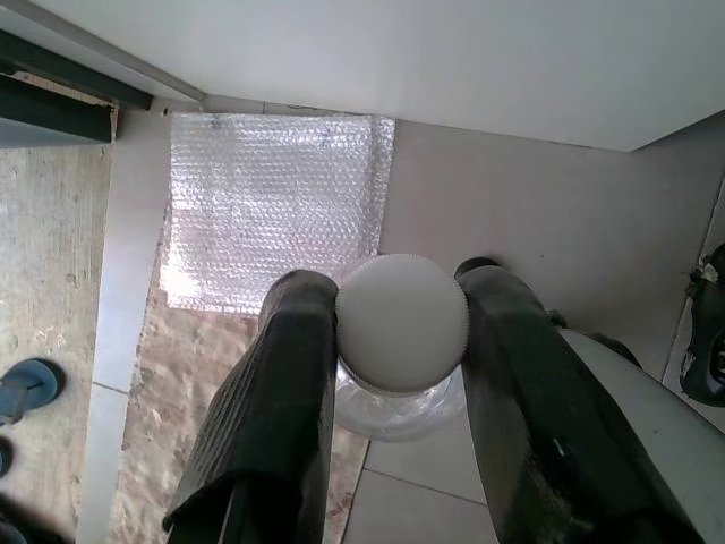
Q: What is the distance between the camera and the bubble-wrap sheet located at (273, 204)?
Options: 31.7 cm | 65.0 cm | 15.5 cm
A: 65.0 cm
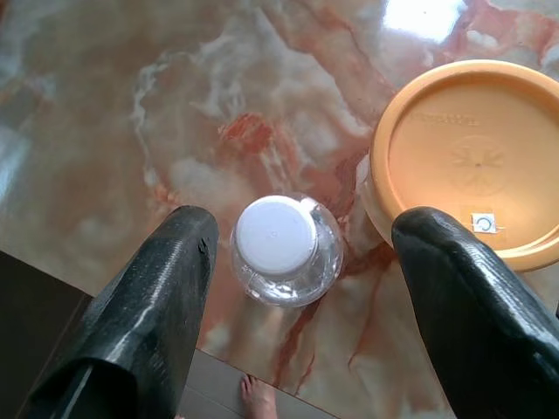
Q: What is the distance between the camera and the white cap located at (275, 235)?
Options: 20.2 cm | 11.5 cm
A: 11.5 cm
